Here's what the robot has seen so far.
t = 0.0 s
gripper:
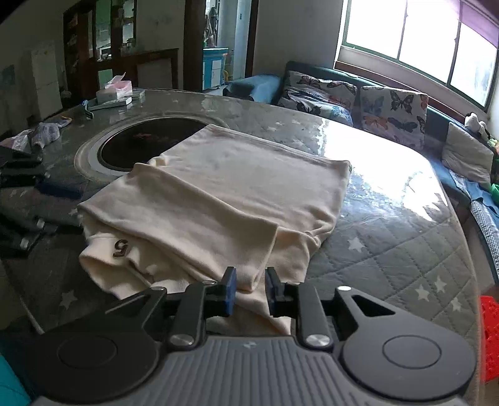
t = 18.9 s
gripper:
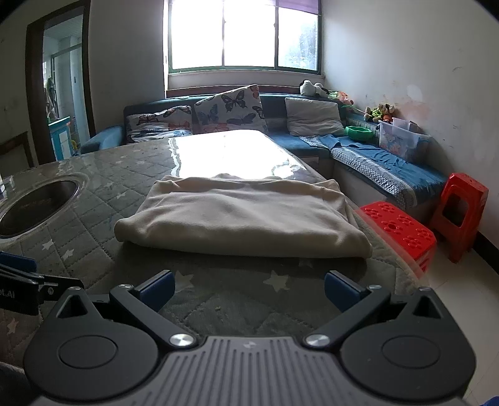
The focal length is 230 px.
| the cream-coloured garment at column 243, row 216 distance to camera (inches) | 9.6 |
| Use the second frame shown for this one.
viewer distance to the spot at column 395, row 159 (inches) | 59.4 |
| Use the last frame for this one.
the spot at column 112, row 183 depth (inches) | 15.6 |
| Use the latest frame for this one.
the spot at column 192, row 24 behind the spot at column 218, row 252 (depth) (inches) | 73.6 |
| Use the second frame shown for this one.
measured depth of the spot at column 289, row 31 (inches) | 93.3 |
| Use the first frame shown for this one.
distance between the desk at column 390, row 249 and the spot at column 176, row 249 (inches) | 9.5 |
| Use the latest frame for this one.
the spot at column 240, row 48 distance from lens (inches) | 94.9 |
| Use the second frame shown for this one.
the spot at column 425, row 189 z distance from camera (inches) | 45.0 |
